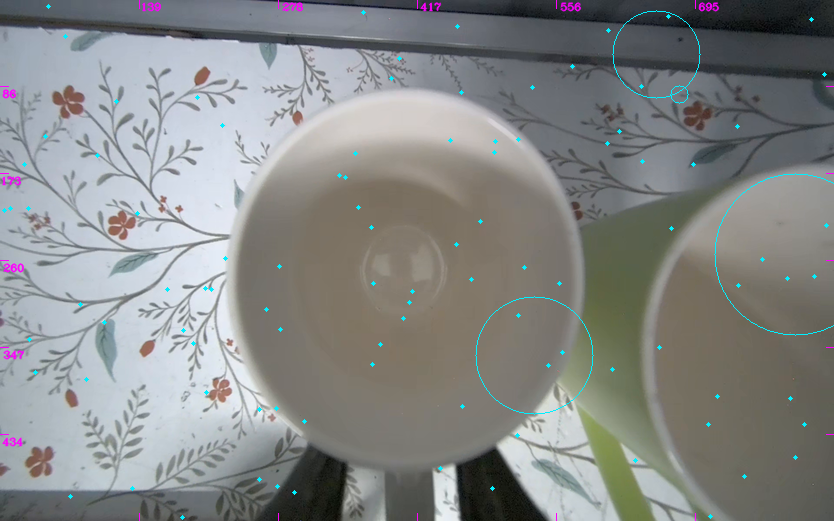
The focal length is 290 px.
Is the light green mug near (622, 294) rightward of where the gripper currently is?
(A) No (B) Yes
(B) Yes
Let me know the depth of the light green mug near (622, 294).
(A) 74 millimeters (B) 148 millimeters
(A) 74 millimeters
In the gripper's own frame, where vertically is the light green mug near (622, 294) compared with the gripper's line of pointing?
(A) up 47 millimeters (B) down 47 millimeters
(A) up 47 millimeters
